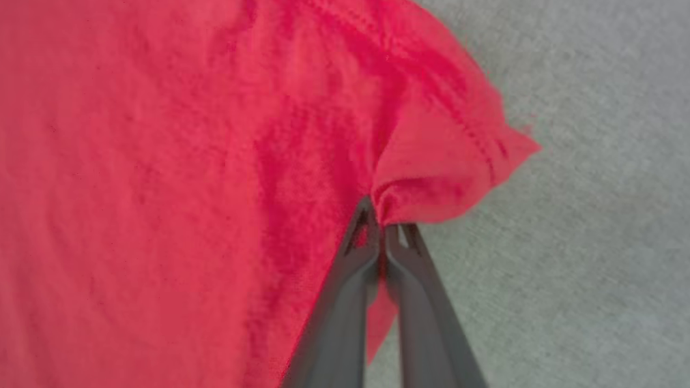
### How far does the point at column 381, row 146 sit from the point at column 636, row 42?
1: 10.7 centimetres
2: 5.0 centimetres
1: 10.7 centimetres

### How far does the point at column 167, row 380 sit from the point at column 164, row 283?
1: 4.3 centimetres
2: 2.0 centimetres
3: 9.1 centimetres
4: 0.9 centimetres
1: 4.3 centimetres

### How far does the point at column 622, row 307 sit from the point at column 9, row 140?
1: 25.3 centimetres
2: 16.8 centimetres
1: 25.3 centimetres

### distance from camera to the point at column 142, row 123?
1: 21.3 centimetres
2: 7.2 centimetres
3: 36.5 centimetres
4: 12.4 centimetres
4: 12.4 centimetres

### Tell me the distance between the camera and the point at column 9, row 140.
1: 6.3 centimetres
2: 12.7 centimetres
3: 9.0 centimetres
2: 12.7 centimetres

